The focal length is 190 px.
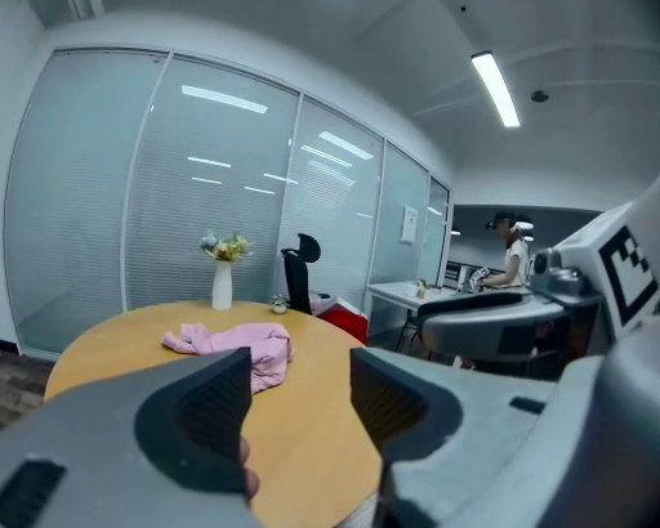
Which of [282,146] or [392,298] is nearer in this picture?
[282,146]

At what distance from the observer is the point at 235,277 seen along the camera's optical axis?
4.349 feet

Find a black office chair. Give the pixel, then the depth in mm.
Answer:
(300, 272), 1082 mm

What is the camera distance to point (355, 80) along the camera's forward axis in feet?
5.39

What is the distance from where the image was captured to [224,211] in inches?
47.11

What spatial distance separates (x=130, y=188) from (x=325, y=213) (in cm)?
149.7

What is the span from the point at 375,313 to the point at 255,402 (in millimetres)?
2137

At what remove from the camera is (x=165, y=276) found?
1.03 meters

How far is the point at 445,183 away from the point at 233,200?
137.99 inches

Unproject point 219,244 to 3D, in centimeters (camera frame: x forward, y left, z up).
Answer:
(74.5, 46.8, 8.3)

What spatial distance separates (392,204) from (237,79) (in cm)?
201.7

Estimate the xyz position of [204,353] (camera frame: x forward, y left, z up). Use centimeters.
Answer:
(47.1, 35.8, -26.8)

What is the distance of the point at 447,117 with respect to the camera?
262.3 centimetres

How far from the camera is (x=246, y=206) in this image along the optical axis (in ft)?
4.20

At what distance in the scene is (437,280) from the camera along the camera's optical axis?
11.372ft

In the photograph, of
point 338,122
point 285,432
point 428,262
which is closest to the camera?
point 285,432

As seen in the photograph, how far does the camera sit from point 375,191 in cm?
204.6

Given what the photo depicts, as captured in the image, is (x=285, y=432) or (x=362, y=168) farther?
(x=362, y=168)
